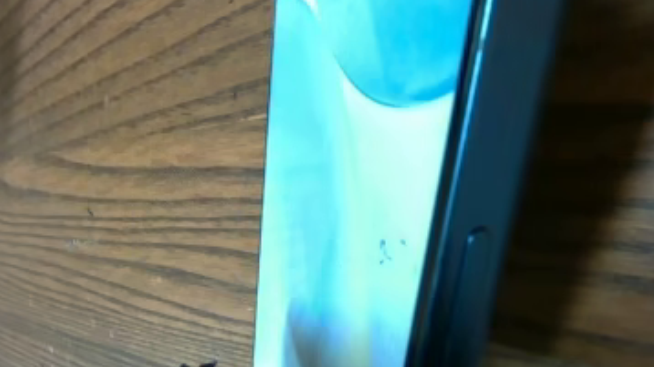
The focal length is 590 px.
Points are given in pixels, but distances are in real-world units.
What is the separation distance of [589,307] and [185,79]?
0.342 ft

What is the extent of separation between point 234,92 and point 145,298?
8.6 cm

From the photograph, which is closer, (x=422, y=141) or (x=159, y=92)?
(x=422, y=141)

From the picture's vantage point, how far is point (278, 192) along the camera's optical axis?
10.1 centimetres

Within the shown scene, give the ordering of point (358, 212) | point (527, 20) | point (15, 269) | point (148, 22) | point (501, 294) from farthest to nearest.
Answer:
point (15, 269), point (148, 22), point (501, 294), point (358, 212), point (527, 20)

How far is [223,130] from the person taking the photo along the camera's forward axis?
0.143 metres

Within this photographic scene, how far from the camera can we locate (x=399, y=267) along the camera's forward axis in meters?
0.073

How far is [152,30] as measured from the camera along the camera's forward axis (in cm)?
15.2

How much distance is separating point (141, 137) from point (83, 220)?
0.183 ft

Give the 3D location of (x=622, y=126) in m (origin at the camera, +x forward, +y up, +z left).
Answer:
(0.085, 0.008, -0.042)

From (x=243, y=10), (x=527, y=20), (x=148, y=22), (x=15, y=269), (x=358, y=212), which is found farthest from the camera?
(x=15, y=269)

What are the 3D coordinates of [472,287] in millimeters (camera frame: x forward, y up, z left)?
(70, -12, -17)

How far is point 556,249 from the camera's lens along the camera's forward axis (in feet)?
0.313

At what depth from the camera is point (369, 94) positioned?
75 mm

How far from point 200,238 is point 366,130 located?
95mm

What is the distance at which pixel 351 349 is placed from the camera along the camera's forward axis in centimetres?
8.5

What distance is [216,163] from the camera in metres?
0.148

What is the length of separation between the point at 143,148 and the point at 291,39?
91 millimetres

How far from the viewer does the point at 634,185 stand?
0.085 m

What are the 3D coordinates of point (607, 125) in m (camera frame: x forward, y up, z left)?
(0.086, 0.008, -0.040)

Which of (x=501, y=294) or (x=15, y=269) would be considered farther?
(x=15, y=269)

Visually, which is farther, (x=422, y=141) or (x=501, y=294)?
(x=501, y=294)

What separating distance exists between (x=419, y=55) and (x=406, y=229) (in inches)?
0.80
